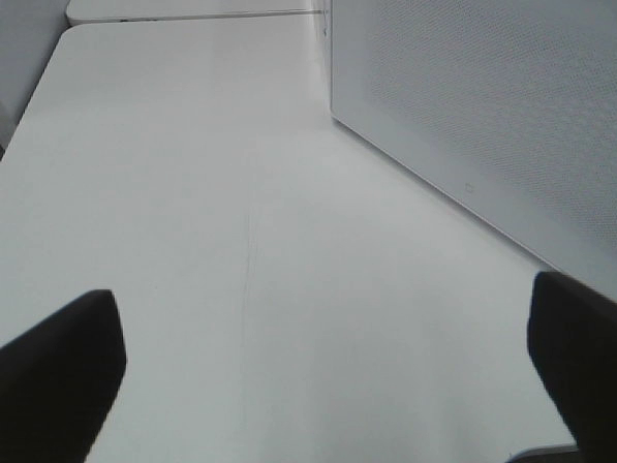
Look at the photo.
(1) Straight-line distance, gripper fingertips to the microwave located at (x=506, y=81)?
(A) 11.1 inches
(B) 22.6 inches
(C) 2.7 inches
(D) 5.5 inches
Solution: A
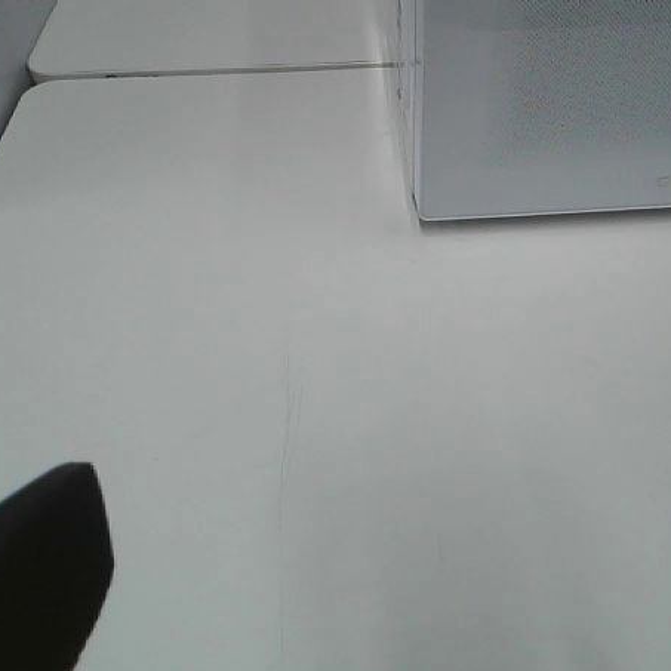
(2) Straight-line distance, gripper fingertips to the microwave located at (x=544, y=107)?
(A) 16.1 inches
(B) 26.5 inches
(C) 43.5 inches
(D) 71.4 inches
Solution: A
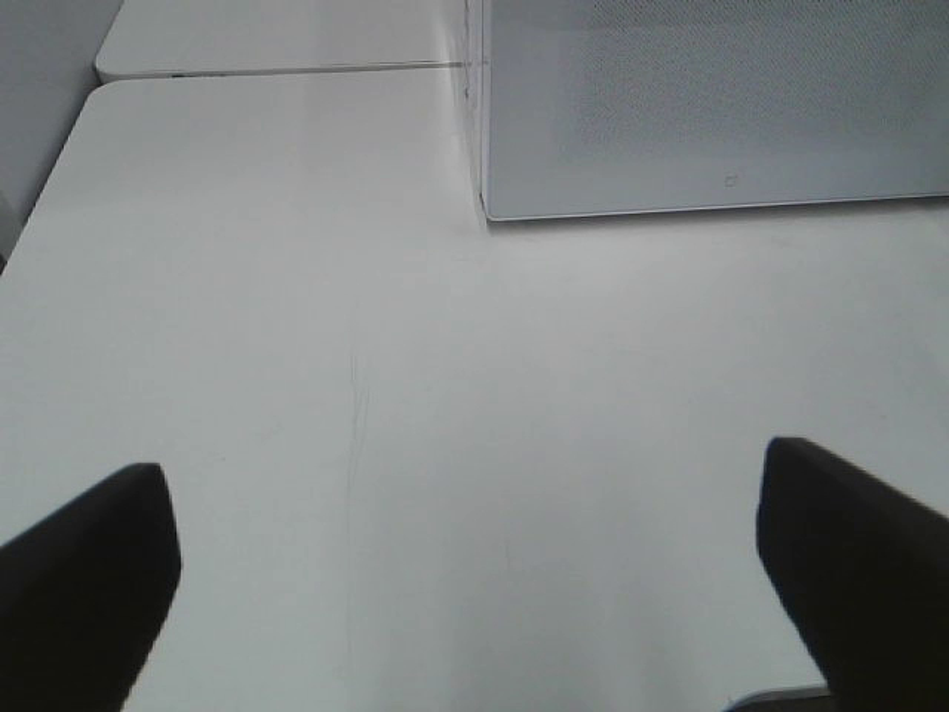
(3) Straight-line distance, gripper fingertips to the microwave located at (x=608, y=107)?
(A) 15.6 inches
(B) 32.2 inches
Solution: A
